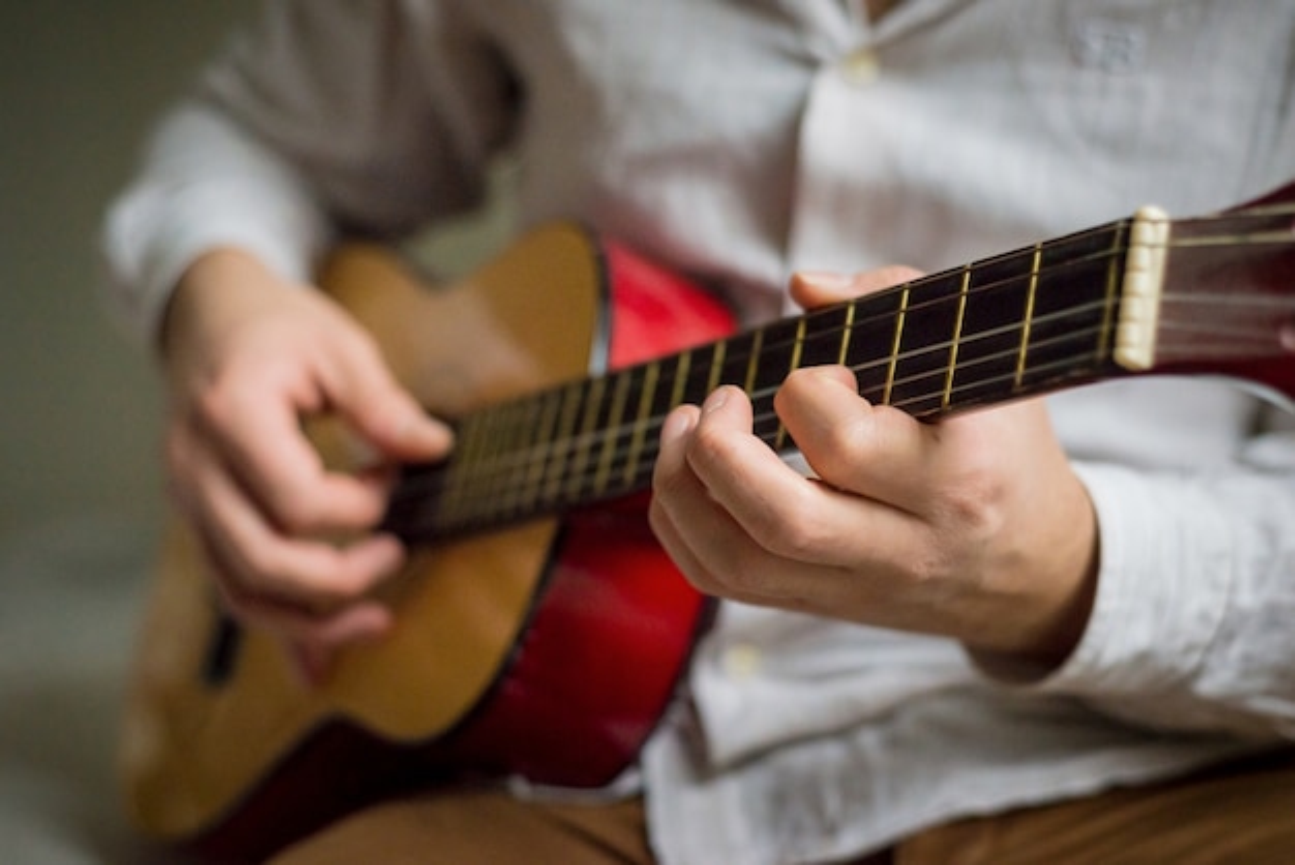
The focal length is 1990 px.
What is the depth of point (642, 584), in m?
0.765
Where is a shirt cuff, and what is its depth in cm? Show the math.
Pixel: (1149, 588)
Endpoints: (1126, 694), (1171, 476)
Apparent size = √((1171 − 1126)² + (694 − 476)²) = 223 px
Physical size ≈ 7.5 cm
Distance from the camera = focal length × physical size ÷ apparent size = 1990 × 7.5 ÷ 223 = 66.9 cm
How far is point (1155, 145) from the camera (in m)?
0.730
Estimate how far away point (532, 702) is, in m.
0.782
